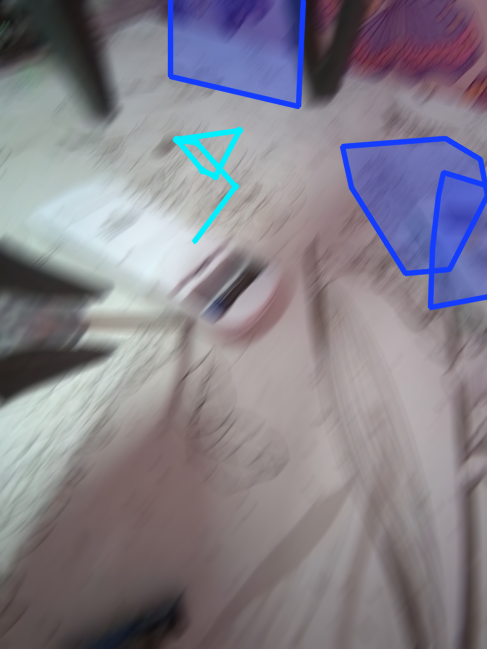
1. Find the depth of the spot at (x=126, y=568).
4.1 inches.
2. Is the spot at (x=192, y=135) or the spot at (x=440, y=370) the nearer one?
The spot at (x=440, y=370).
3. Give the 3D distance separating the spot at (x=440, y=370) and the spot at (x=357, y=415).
2.4 inches.
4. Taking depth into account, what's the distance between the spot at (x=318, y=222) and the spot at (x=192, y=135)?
5.9 inches.
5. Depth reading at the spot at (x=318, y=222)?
8.6 inches.
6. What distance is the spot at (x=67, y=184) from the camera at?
8.2 inches.
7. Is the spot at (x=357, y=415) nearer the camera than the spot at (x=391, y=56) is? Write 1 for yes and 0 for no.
1
